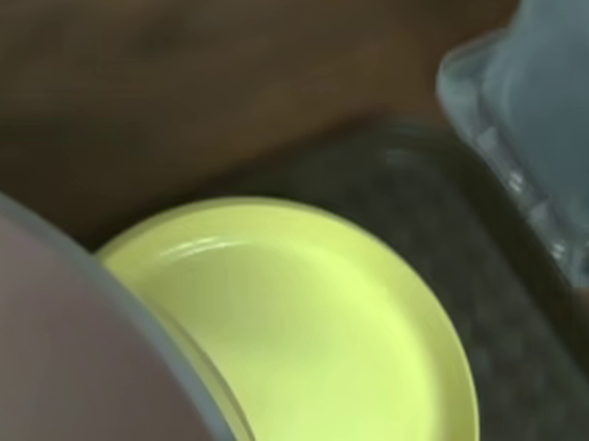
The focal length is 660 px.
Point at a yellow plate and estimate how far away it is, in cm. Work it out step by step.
Location: (304, 306)
Opposite edges: (251, 429), (435, 296)
Size in the image = √((435 - 251)² + (429 - 296)²) = 227 px
Physical size ≈ 10.0 cm
Distance = focal length × physical size / size in the image = 660 × 10.0 / 227 = 29.1 cm
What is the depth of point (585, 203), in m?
0.323
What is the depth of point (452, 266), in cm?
32.1
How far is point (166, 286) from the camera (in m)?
0.292
